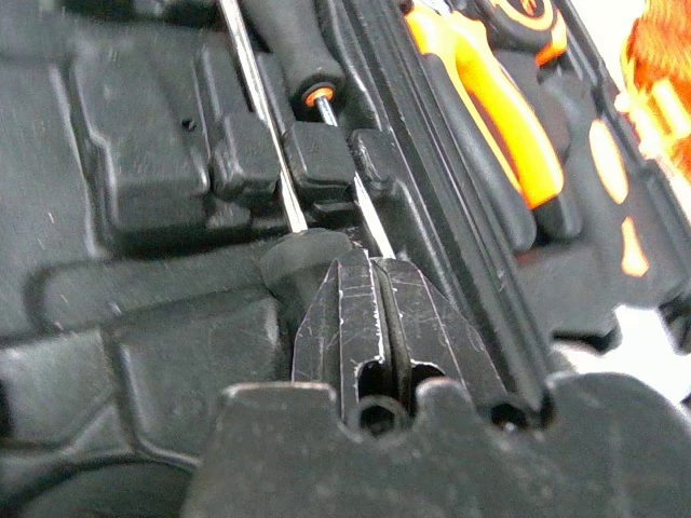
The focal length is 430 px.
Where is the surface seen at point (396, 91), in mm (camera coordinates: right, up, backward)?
(17, 51, -129)

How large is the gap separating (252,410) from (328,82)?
0.353ft

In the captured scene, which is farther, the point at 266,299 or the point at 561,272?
the point at 561,272

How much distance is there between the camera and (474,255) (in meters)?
0.116

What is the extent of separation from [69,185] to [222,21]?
67mm

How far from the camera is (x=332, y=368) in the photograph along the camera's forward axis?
0.211ft

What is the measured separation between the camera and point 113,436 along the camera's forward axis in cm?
7.3

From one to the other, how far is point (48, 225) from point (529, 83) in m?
0.177

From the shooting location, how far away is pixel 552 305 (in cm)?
13.2

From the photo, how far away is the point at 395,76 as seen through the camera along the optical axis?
13.2 centimetres

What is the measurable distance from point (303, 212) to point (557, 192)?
0.096 meters

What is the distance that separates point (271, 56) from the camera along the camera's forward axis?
12.5cm

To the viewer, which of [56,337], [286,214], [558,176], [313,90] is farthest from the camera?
[558,176]

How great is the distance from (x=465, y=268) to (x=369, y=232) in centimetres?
2.8

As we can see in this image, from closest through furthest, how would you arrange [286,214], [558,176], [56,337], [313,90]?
1. [56,337]
2. [286,214]
3. [313,90]
4. [558,176]

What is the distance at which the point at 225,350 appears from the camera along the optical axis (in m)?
0.084

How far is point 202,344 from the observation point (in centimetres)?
8.3

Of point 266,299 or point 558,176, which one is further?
point 558,176

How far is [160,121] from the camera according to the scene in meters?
0.099

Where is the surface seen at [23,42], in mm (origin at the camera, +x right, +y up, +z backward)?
(-73, 50, -97)

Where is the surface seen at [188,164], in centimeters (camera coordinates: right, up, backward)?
(-3.5, 2.2, -9.8)

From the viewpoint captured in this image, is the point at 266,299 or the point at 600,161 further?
the point at 600,161

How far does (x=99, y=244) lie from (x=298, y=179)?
0.048 meters
